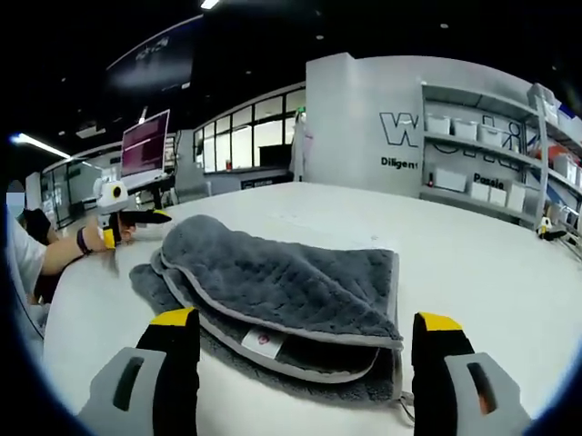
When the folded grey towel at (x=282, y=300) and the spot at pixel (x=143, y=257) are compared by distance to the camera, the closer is the folded grey towel at (x=282, y=300).
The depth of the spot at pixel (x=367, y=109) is 220 cm.
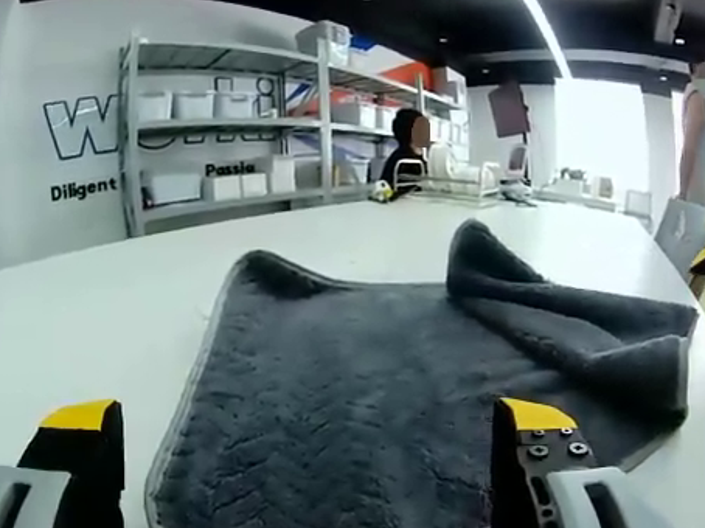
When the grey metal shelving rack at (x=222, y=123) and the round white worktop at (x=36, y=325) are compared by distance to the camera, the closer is the round white worktop.
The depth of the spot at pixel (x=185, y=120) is 179 cm.
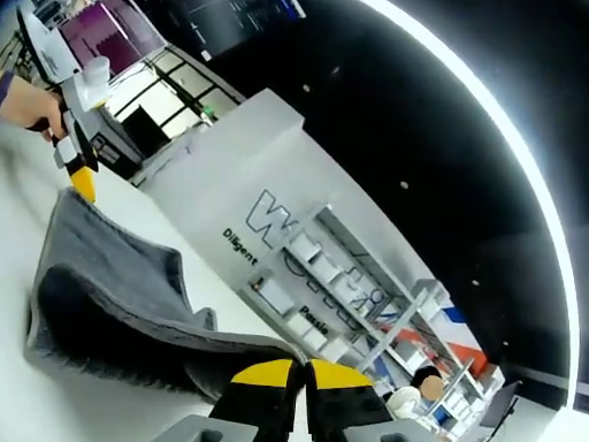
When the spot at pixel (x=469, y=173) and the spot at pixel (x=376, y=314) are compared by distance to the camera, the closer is the spot at pixel (x=469, y=173).
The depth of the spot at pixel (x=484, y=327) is 304 cm.
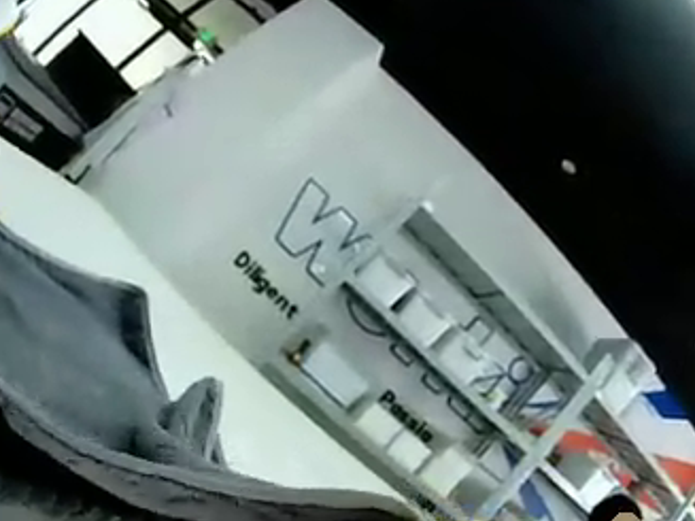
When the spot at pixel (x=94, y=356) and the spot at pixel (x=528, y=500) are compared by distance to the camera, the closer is the spot at pixel (x=94, y=356).
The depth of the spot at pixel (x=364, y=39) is 296 cm.
